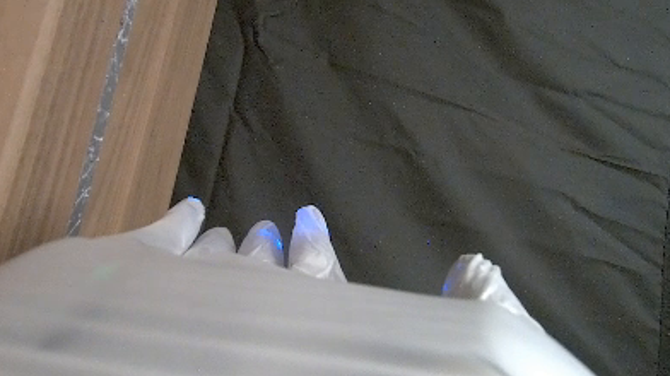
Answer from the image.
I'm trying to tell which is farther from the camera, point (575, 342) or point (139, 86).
point (575, 342)

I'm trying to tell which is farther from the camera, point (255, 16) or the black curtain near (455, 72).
the black curtain near (455, 72)

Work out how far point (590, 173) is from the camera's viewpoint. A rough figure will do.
68 centimeters

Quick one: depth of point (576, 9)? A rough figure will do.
73 centimeters

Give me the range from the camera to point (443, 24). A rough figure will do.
65 centimeters

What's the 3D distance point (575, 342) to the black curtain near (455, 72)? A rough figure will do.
42 centimeters

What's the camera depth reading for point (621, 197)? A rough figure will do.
69 centimeters

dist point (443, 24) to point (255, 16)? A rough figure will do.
30 centimeters

